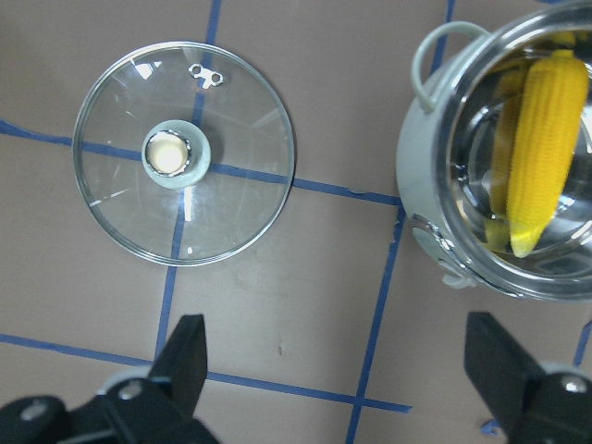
[request] How much more must the gripper move forward for its fingers to be level with the corn at 556,87 in cm? No need to be exact. Just the number.
[reply] 24
[request] Approach-axis distance from fingertips to the lid at 183,141, please. I need it in cm. No need to be exact. Just the number.
[reply] 26
[request] left/right distance from the fingertips to the lid at 183,141
I need it in cm. No need to be exact. Just the number. Count right as positive.
[reply] -13
[request] To get the tool pointing straight at the corn at 556,87, which way do I go and by how much in cm? No need to be exact. Just the number. Use signs: + is right and down.
[reply] [20, -11]
[request] image from the wrist: is it up or down to get on the lid at 183,141
[reply] up
